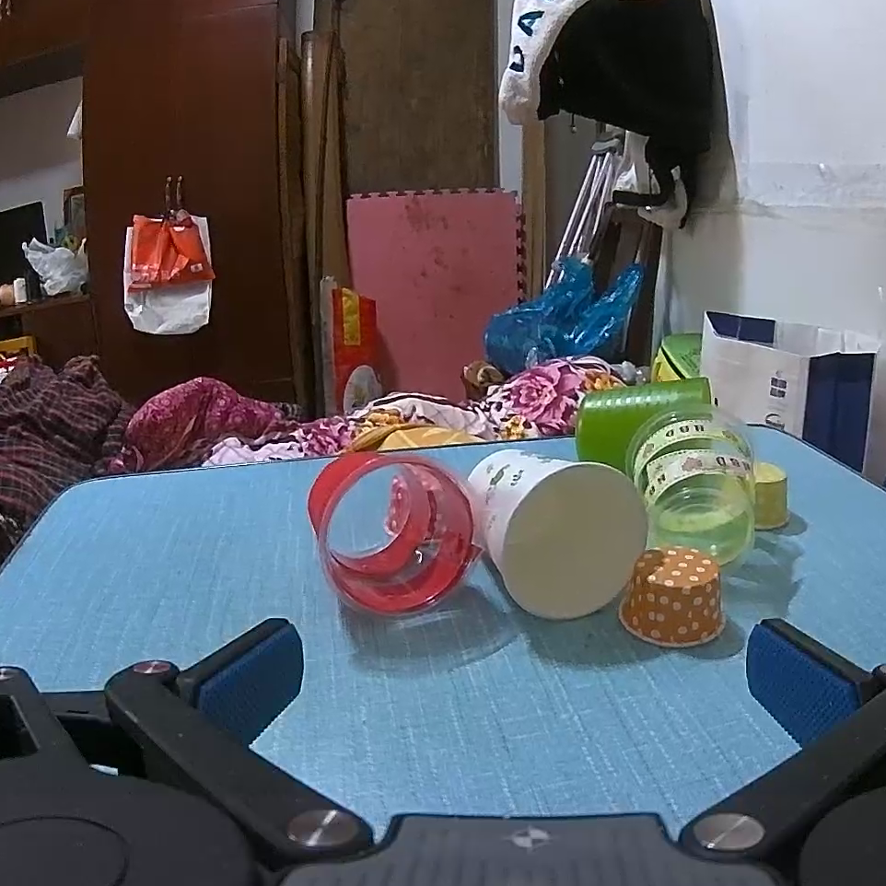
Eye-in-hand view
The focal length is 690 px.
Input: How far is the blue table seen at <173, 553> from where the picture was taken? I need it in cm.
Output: roughly 35.6 cm
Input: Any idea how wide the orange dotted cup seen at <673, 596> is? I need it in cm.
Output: roughly 4.3 cm
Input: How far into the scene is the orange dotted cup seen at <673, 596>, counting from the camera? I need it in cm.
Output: roughly 28.7 cm
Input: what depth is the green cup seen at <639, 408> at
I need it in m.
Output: roughly 0.422 m
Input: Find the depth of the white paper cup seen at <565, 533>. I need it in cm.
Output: roughly 29.5 cm
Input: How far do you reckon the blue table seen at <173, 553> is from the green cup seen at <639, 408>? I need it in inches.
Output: roughly 11.5 in
